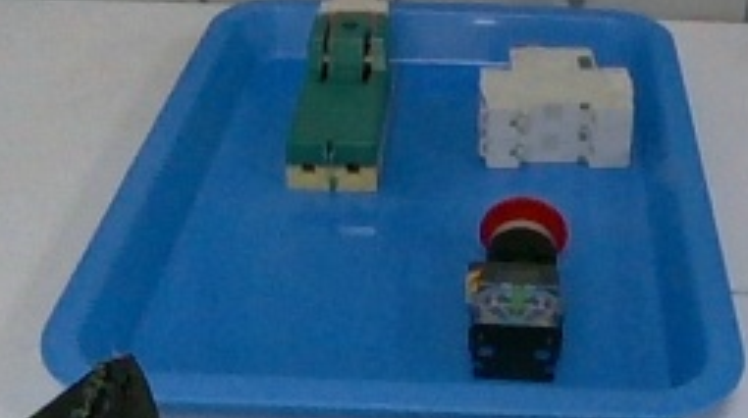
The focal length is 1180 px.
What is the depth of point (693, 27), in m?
0.745
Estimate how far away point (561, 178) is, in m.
0.592
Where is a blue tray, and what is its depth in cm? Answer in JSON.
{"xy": [257, 298], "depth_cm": 50.8}
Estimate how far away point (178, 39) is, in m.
0.716
